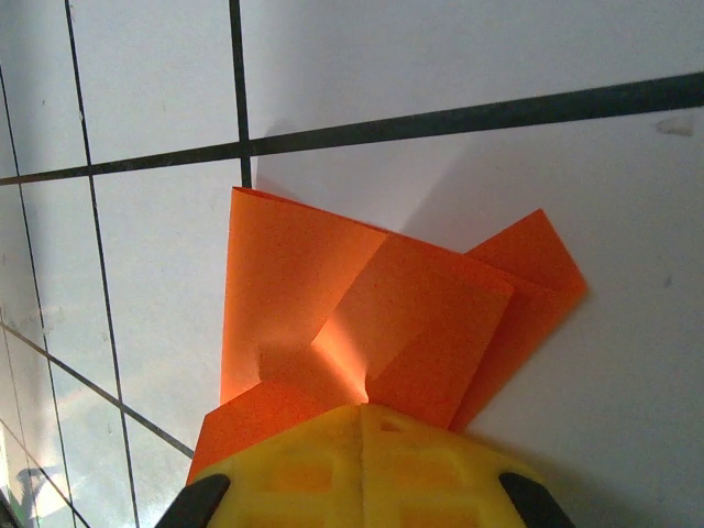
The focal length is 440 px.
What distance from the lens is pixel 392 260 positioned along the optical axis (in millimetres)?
81

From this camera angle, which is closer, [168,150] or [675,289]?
[675,289]

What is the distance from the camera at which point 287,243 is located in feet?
0.32

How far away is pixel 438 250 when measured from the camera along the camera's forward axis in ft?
0.25

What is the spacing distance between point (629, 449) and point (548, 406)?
0.039 ft

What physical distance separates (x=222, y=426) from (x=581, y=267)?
9.3 centimetres

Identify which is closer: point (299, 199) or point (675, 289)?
point (675, 289)

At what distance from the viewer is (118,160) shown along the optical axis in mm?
152

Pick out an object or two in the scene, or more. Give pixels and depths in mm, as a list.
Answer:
- paper (363,297): 86 mm

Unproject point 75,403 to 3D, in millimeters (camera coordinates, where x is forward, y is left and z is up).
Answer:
(230, 148, -72)

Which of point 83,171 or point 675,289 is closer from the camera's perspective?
point 675,289

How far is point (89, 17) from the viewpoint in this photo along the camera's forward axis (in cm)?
14.9

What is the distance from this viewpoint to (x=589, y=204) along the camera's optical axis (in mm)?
60

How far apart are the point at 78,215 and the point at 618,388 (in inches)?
7.93

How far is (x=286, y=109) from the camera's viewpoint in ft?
0.31

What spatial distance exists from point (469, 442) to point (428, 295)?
0.084 feet

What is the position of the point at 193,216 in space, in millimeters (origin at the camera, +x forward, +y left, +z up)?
(126, 46, 15)

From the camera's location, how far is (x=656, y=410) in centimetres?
5.9
